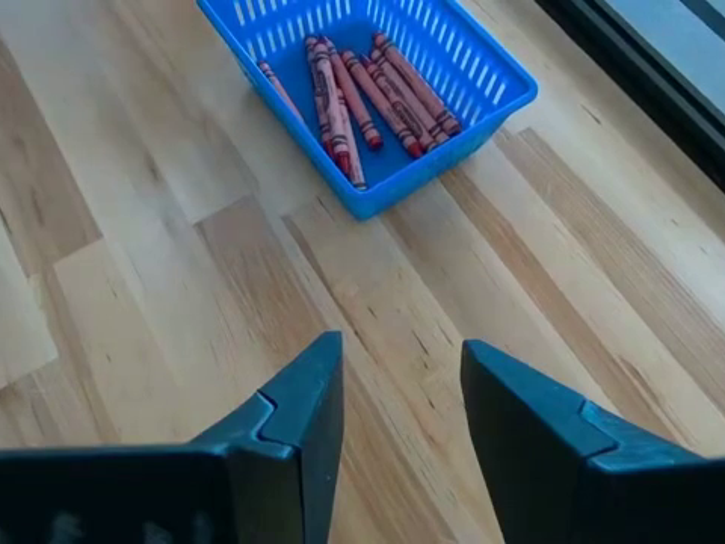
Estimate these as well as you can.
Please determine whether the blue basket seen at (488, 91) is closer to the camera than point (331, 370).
No.
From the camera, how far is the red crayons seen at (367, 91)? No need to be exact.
About 12 inches from the camera.
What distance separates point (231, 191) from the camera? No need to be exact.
I'd say 11 inches.
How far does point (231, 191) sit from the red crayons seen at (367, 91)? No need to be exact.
Roughly 4 inches in a straight line.
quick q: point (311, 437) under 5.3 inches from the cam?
Yes.
